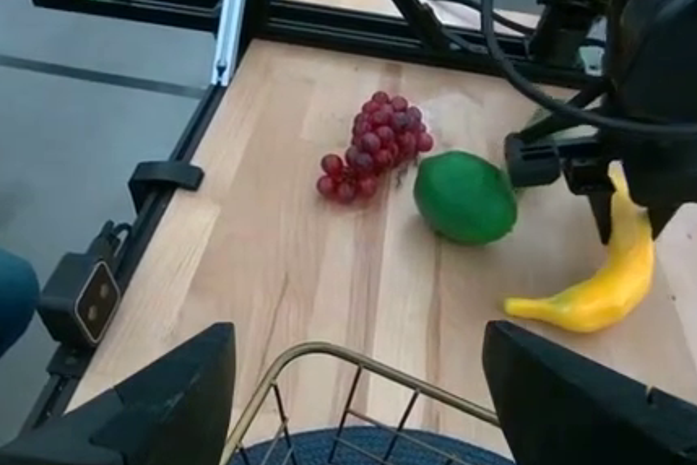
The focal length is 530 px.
Q1. After turning the printed photo 180 degrees, which side of the green lime-like fruit at x=462, y=189 is the banana on, right or left?
A1. Left.

Q2. Scanning the photo from top to bottom, do you reach the green lime-like fruit at x=462, y=189 before the banana?
A2. Yes.

Q3. Does moving the green lime-like fruit at x=462, y=189 rightward, as the camera sees it, eat into the gap between it and the banana?
A3. Yes.

Q4. If this image were a map with north pointing up, which of the banana or the green lime-like fruit at x=462, y=189 would lie further north?
A4. The green lime-like fruit.

